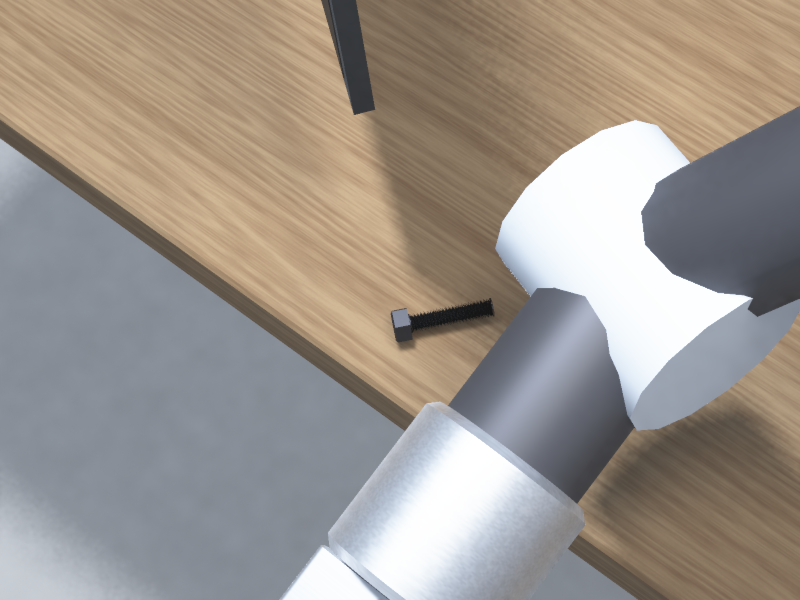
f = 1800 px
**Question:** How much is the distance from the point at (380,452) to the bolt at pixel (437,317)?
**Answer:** 88.0 cm

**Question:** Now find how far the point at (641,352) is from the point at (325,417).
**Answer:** 109.5 cm

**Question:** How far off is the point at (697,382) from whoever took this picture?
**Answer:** 54.7 cm

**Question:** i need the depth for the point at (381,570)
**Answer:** 52.0 cm

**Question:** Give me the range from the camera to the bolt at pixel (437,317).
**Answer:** 71.5 cm

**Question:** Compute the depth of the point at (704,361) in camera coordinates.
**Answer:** 53.5 cm

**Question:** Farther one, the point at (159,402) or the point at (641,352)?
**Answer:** the point at (159,402)

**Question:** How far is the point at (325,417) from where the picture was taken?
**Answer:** 160.4 cm

